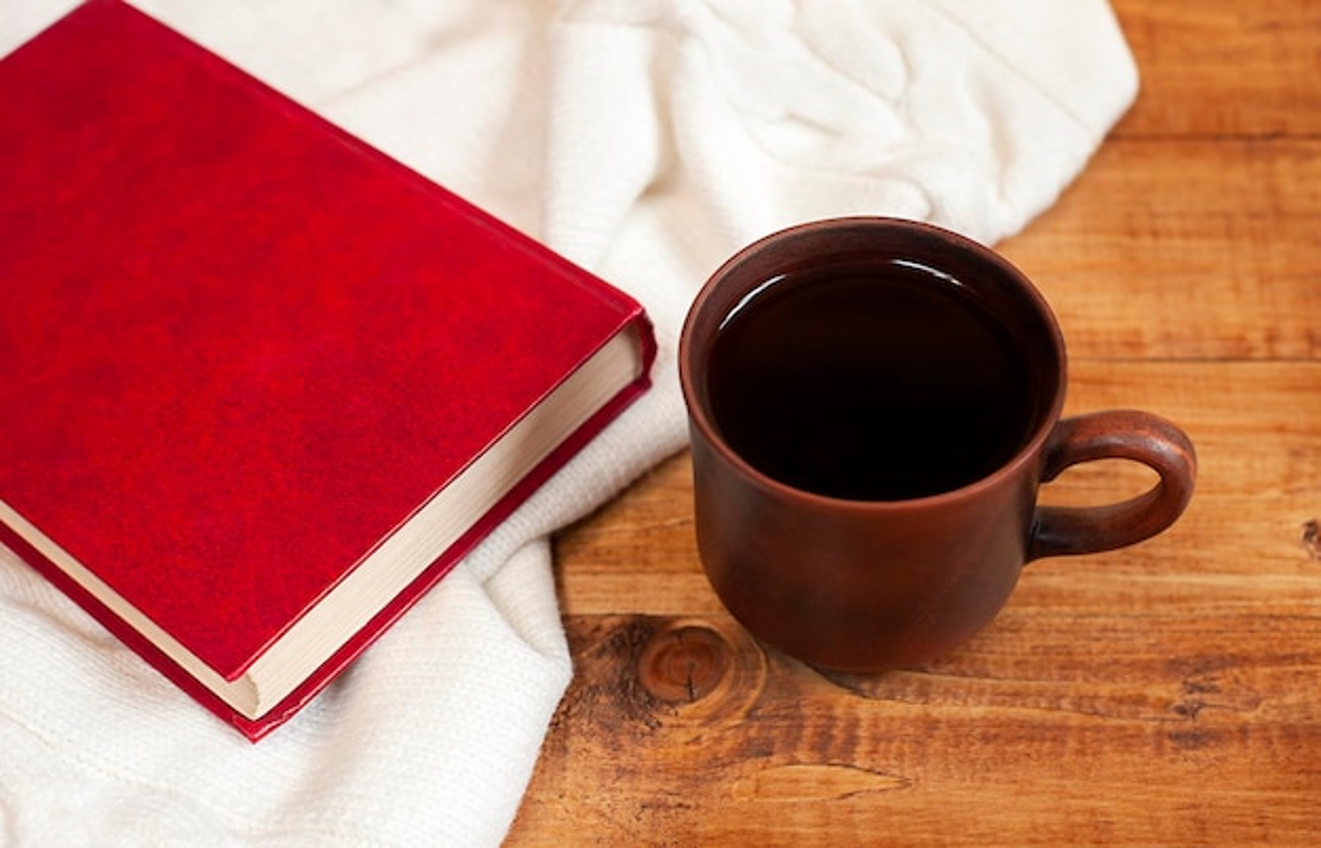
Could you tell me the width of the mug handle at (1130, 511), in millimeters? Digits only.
33

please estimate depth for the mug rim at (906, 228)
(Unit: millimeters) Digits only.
613

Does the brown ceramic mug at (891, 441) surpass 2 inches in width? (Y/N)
Y

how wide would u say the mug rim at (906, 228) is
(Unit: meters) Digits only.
0.085

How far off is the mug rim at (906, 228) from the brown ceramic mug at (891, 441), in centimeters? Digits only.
4.9

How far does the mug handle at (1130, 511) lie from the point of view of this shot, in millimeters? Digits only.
611

